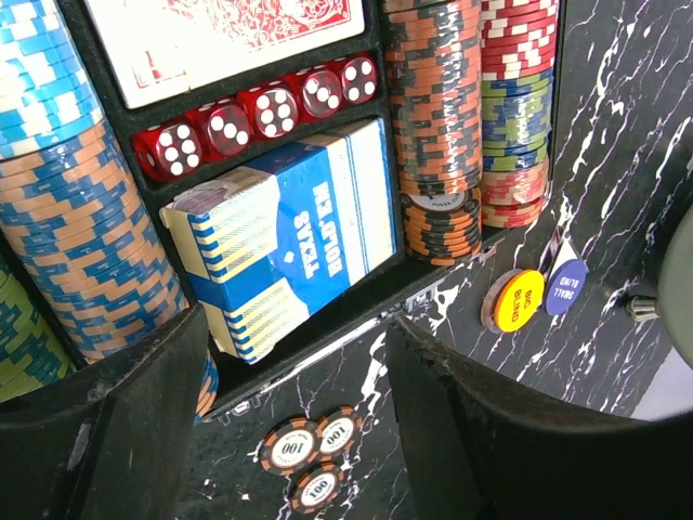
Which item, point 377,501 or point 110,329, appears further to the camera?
point 377,501

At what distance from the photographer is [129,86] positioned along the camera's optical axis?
0.13 meters

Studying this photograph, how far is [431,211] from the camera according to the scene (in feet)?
0.70

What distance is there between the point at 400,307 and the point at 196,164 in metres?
0.17

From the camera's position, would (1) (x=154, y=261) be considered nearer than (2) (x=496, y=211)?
Yes

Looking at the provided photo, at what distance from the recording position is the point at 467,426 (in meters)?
0.08

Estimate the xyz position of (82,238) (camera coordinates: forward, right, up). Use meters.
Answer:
(0.121, -0.072, 0.006)

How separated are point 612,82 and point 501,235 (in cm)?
16.3

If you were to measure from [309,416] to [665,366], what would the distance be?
0.61 m

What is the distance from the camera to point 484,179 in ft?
0.76

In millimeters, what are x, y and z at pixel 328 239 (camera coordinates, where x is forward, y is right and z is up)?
(190, -8, 8)

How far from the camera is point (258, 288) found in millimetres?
169

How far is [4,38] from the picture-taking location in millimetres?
96

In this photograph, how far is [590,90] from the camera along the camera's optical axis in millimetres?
313

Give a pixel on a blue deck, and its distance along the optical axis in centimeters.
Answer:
(293,232), 17.5 centimeters

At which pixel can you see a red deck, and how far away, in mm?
(219, 33), 141 mm

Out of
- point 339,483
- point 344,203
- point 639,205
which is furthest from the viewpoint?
point 639,205

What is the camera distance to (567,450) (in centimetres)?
5.1

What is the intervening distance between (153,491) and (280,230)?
0.322 ft
